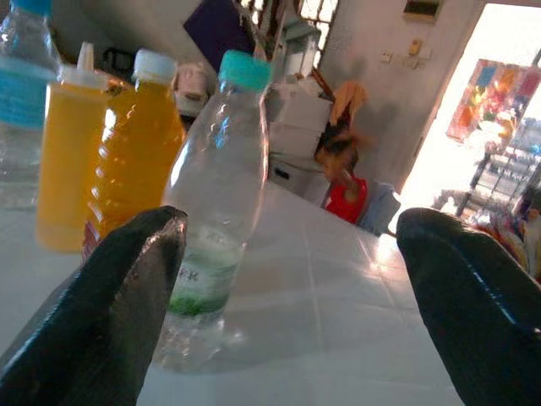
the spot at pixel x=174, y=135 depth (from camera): 25 centimeters
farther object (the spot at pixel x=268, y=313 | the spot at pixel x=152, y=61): the spot at pixel x=268, y=313
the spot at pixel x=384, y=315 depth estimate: 38 centimeters
